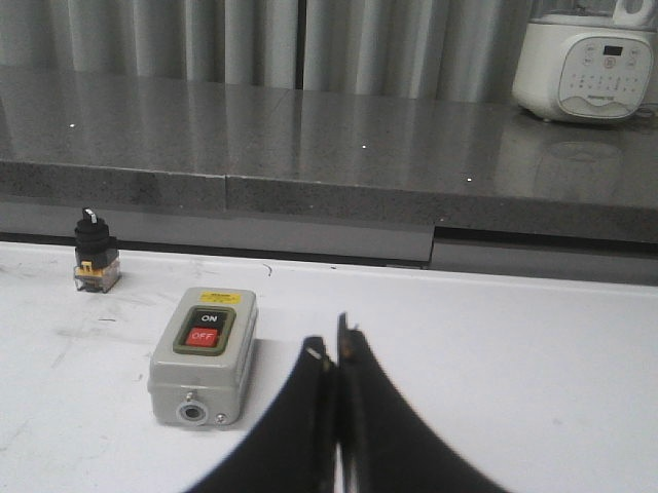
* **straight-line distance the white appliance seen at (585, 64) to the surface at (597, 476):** 707 millimetres.
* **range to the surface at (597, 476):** 320 millimetres.
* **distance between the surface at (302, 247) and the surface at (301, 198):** 66 millimetres.
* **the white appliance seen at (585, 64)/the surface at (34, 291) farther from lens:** The white appliance seen at (585, 64).
